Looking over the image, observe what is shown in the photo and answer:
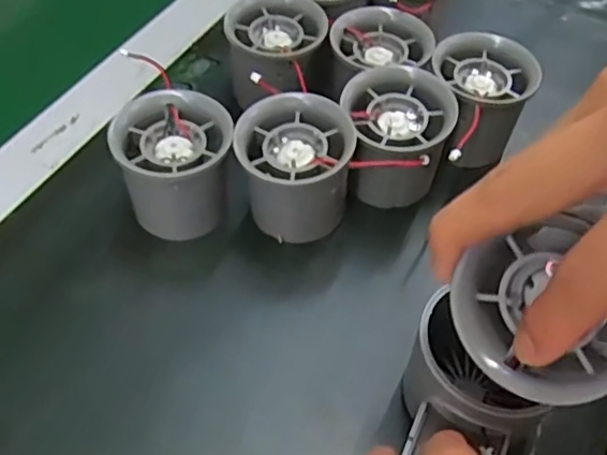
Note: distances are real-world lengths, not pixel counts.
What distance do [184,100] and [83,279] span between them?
100 mm

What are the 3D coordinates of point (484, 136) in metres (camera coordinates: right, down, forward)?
(0.097, -0.049, 0.333)

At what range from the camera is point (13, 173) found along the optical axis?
0.339m

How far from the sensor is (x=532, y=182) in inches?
6.48

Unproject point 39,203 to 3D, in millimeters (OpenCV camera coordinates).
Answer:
(-139, -13, 326)

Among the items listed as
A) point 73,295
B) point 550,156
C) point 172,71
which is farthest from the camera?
point 172,71

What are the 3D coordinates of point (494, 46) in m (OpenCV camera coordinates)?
(0.106, -0.100, 0.345)

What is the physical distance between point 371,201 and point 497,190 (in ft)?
0.540

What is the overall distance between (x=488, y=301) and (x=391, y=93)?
0.490 feet

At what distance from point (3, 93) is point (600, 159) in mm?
817

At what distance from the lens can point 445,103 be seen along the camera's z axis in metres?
0.310

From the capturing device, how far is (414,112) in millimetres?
312

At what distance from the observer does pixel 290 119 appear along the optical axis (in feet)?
1.001

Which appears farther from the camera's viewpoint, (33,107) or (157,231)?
(33,107)

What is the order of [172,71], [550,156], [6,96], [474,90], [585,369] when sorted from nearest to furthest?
1. [550,156]
2. [585,369]
3. [474,90]
4. [172,71]
5. [6,96]

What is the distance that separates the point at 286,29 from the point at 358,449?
0.232m

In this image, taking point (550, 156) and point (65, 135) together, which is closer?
point (550, 156)

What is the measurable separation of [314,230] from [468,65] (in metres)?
0.126

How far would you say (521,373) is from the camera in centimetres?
19.3

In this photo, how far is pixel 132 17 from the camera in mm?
753

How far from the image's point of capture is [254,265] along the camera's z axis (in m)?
0.307

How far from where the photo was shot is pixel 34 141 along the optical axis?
355 mm

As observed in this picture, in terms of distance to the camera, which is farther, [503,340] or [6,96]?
[6,96]
